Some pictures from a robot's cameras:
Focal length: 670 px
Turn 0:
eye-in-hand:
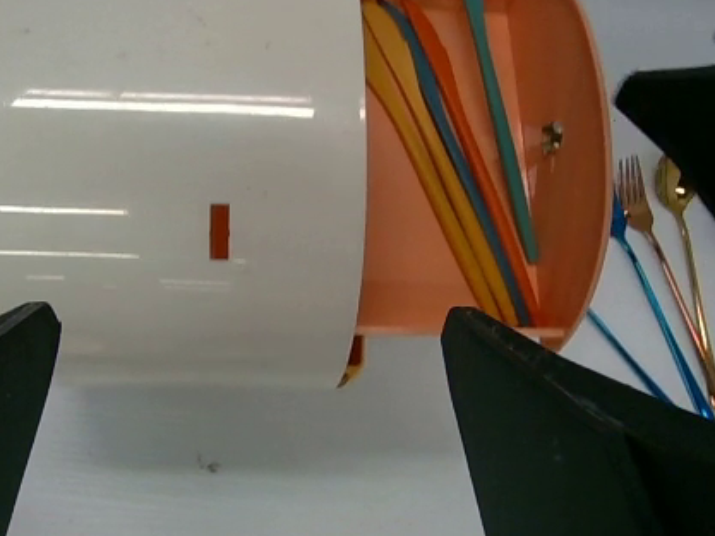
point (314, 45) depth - 256 mm.
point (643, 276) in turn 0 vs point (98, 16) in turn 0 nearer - Point (98, 16) in turn 0.
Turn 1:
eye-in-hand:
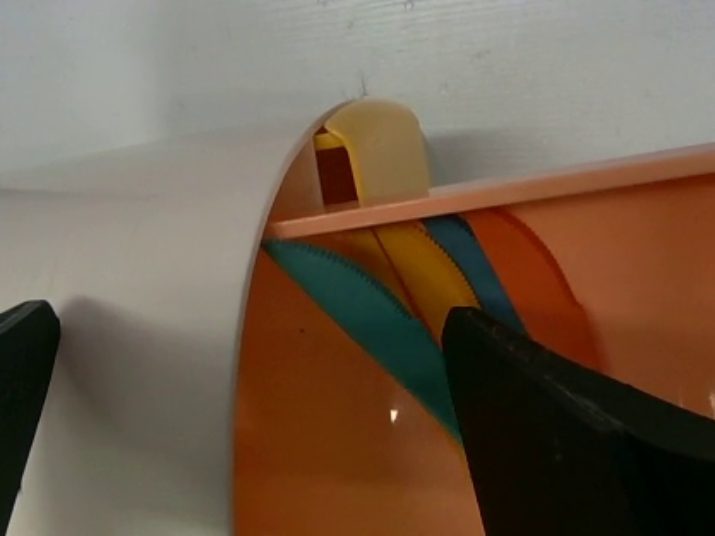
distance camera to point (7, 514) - 118 mm.
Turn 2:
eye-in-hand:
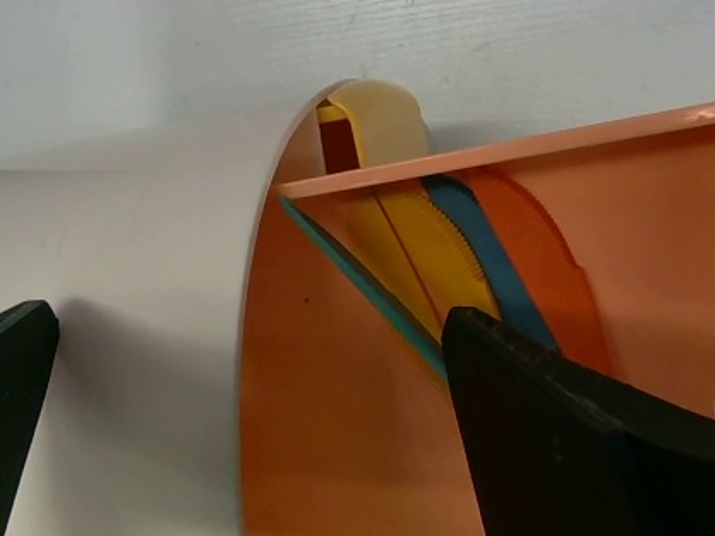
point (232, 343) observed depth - 124 mm.
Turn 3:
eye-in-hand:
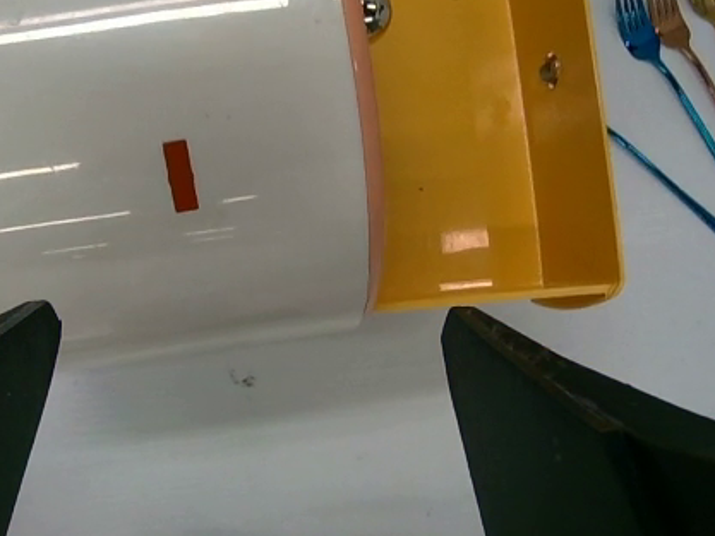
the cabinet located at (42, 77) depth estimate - 180 mm.
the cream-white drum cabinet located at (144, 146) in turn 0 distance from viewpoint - 237 mm.
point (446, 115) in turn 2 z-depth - 339 mm.
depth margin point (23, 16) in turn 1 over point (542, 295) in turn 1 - 221 mm.
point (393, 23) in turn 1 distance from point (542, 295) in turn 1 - 213 mm.
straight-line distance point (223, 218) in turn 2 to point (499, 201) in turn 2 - 66 mm.
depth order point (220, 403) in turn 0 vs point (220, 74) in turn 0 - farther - Point (220, 403) in turn 0.
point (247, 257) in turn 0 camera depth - 250 mm.
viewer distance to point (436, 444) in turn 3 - 443 mm.
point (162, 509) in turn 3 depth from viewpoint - 410 mm.
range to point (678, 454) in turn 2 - 72 mm.
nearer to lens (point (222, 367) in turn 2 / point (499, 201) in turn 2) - Point (222, 367) in turn 2.
